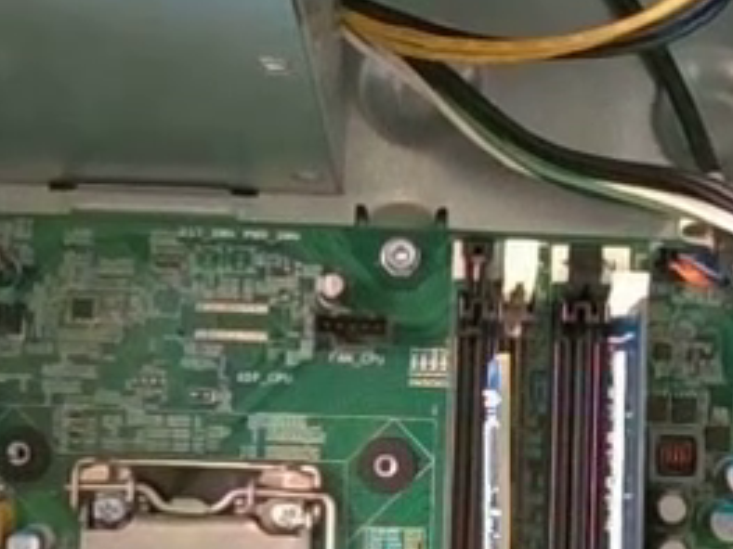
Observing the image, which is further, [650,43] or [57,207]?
[57,207]

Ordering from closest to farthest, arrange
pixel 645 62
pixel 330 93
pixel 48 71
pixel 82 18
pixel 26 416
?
pixel 82 18 → pixel 48 71 → pixel 330 93 → pixel 26 416 → pixel 645 62

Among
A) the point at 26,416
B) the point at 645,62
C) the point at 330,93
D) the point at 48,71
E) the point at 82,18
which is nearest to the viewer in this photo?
the point at 82,18

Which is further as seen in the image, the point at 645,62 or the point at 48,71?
the point at 645,62

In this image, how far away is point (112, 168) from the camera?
234mm

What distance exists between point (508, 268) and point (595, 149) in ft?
0.15

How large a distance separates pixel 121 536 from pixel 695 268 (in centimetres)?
12.6

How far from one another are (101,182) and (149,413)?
5.2cm

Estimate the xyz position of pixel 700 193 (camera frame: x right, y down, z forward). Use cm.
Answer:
(6.9, -1.6, 22.8)

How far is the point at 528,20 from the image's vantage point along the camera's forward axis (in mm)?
253

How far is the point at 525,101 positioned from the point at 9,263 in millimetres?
115

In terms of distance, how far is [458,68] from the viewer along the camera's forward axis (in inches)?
9.33

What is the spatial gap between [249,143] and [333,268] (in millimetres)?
30

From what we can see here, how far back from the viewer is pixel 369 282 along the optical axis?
23.3cm

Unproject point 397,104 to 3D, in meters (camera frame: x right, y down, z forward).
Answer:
(0.007, -0.037, 0.250)

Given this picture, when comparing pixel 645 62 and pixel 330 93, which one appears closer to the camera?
pixel 330 93

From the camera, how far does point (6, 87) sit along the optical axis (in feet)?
0.62

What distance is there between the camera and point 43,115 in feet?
0.67

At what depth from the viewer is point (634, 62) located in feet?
0.82

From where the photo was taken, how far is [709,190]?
8.97 inches

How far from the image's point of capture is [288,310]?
0.761ft

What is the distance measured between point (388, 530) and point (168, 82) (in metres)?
0.10

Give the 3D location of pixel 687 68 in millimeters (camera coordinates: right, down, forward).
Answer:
(72, -46, 251)
